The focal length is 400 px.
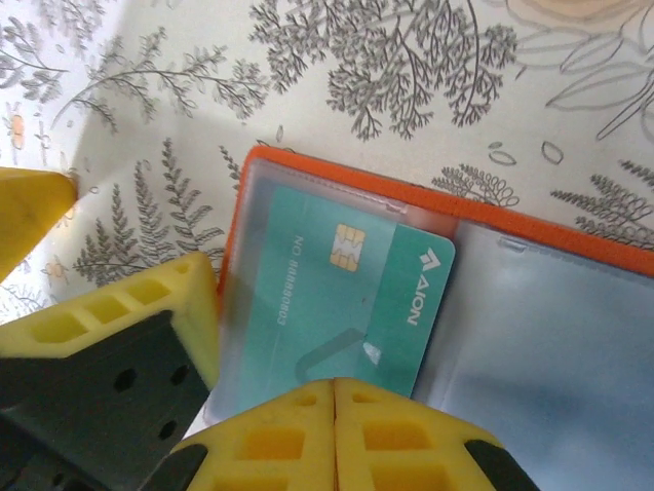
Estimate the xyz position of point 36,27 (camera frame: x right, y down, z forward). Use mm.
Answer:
(-139, -104, 190)

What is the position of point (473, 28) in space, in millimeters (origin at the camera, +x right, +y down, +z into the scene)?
(35, -51, 94)

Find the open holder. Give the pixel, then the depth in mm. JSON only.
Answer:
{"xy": [511, 217], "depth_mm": 93}

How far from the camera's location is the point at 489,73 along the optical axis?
93mm

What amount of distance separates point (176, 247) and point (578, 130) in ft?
0.440

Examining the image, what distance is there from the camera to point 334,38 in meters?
0.112

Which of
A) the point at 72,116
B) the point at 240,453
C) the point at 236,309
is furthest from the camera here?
the point at 72,116

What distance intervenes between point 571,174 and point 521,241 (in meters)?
0.018

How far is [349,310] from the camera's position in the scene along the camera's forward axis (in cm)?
11.7

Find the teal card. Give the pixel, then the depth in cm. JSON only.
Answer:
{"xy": [337, 296], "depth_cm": 11.9}

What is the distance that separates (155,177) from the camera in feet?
0.513

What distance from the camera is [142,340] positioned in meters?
0.094

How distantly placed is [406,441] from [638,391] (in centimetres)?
5.1

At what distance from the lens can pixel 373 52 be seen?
4.21 inches

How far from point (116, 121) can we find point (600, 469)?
0.643 ft

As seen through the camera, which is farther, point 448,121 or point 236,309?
point 236,309

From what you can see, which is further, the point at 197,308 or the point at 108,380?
the point at 197,308

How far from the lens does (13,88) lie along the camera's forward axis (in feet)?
0.678

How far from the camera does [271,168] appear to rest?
0.127 metres
